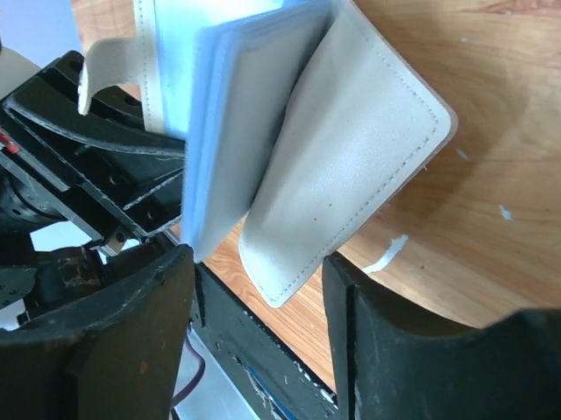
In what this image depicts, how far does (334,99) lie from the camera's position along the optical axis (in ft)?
0.415

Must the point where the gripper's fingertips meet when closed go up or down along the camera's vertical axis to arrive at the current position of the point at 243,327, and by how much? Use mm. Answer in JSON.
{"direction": "down", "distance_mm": 83}

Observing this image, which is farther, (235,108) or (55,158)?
(55,158)

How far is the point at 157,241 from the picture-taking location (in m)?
0.439

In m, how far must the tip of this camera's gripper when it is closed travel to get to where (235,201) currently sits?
0.024

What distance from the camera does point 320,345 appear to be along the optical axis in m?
0.222

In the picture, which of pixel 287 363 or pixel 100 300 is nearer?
pixel 100 300

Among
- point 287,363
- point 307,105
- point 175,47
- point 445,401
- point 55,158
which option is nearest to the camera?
point 445,401

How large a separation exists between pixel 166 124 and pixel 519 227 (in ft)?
0.514

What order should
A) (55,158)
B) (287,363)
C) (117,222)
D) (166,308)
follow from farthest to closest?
(287,363) → (117,222) → (55,158) → (166,308)

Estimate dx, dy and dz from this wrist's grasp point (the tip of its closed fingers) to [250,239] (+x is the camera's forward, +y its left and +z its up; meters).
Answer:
(0.022, 0.005, 0.004)

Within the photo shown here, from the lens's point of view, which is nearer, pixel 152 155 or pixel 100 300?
pixel 100 300

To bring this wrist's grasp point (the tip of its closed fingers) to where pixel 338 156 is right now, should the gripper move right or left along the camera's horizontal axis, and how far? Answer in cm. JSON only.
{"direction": "right", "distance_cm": 2.9}

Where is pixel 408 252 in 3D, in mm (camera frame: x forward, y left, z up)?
(144, -49, -16)

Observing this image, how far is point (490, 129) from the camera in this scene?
0.347 feet

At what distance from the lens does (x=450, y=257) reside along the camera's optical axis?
0.425 ft

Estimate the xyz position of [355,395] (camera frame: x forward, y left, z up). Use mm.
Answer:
(93, -18, -46)

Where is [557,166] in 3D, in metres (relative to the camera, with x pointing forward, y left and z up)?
(0.095, -0.070, 0.011)

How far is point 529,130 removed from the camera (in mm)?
98

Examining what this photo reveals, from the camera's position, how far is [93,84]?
0.163 metres

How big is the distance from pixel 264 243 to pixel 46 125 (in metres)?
0.118

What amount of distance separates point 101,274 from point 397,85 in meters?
0.374

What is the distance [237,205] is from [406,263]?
0.237 ft

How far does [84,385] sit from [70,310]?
1.07 inches

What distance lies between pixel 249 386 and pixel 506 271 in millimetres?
284

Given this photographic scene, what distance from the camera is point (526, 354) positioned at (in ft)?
0.120

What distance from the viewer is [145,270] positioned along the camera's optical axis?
114 millimetres
